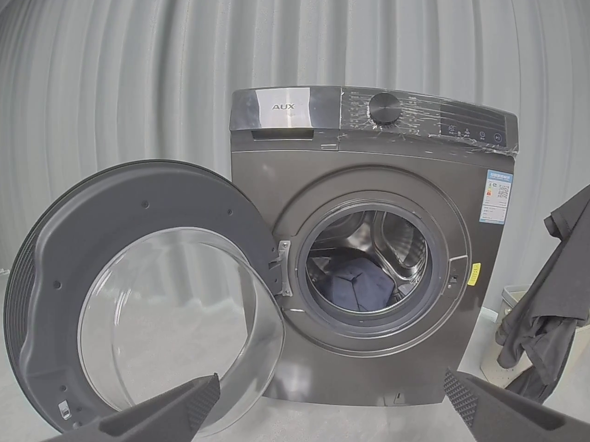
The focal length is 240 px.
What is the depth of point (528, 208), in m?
0.952
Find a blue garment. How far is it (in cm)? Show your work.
Location: (356, 285)
Opposite edges: (330, 273), (390, 297)
Size in pixels = √((390 − 330)² + (297 − 273)²) = 65 px
Physical size ≈ 20.1 cm
Distance from the camera = focal length × physical size / size in pixels = 240 × 20.1 / 65 = 74.2 cm
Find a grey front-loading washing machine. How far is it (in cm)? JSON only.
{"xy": [399, 182], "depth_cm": 44.6}
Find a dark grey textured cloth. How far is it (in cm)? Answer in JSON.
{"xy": [522, 332], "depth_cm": 39.0}
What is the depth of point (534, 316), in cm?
36.3
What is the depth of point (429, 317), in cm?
54.9
